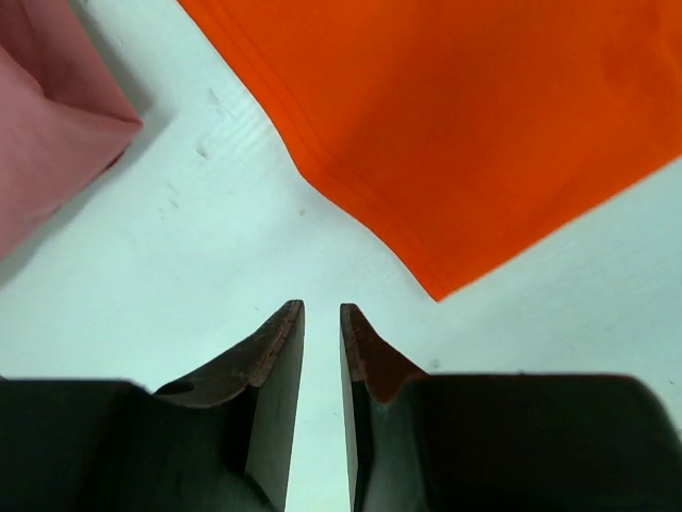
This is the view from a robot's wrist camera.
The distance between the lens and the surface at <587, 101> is 18.4 cm.
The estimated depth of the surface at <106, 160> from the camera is 19.8 cm.
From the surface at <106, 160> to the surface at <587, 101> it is 22.4 cm.
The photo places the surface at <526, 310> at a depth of 24.2 cm.
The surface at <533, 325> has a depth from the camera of 24.6 cm.
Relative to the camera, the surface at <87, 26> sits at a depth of 20.1 cm.
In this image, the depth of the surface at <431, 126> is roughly 19.8 cm.
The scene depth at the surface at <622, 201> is 20.5 cm.
